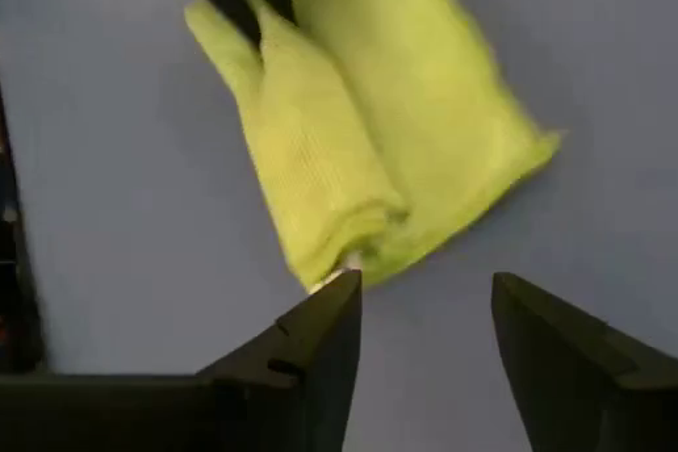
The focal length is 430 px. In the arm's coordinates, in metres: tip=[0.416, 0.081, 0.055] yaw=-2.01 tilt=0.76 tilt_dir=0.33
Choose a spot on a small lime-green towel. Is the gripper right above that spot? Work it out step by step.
Small lime-green towel: pixel (393, 137)
Going straight down, the gripper lands at: (487, 289)
Error right in the image ~ -0.032 m
Error up in the image ~ 0.058 m
Image right, in the arm's axes = (cos(yaw), sin(yaw)) = (cos(-2.01), sin(-2.01)) = (-0.425, -0.905)
Image up, in the arm's axes = (-sin(yaw), cos(yaw)) = (0.905, -0.425)
Move = error right * image right + error up * image up = -0.032 * (-0.425, -0.905) + 0.058 * (0.905, -0.425) = (0.066, 0.004) m
Target = tip + move = (0.416, 0.081) + (0.066, 0.004) = (0.482, 0.085) m
Length of the move = sqrt(0.066**2 + 0.004**2) = 0.066 m
Lined up (within 0.02 m)? 0.066 >= 0.02, so no
